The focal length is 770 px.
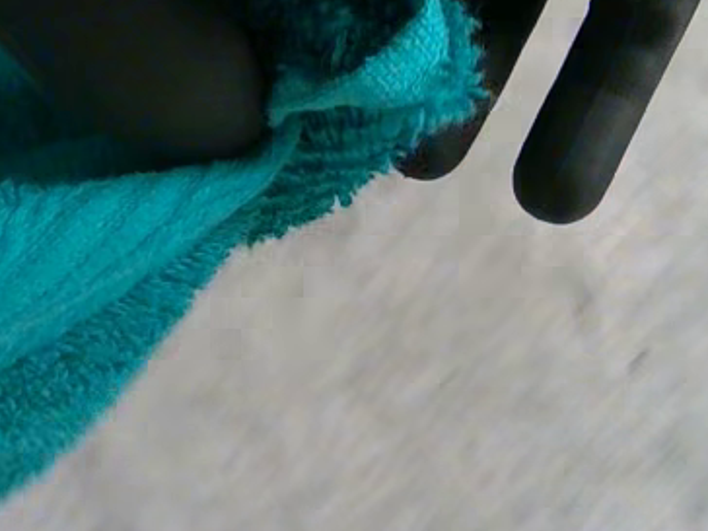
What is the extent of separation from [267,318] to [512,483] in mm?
229

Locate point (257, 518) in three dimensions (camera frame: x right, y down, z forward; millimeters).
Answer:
(-75, 194, 606)

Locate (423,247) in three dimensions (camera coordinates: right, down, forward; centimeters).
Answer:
(5.4, -1.5, 61.3)

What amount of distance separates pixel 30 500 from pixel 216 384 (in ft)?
0.56

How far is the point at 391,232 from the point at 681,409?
0.27 m

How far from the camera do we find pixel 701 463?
0.62 m

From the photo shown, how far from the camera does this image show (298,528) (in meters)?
0.61

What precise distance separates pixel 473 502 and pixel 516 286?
170mm

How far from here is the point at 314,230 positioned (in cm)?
61.0

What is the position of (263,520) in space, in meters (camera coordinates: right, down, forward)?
(-0.070, 0.195, 0.606)

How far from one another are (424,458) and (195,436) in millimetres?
179

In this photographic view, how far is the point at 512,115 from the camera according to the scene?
2.023 ft

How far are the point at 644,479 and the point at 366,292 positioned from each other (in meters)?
0.26

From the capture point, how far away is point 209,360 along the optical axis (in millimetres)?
606

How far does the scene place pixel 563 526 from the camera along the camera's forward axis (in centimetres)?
61.6

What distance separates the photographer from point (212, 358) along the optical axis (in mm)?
606

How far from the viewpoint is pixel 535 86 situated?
61.8 centimetres

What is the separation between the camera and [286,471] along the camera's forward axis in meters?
0.61
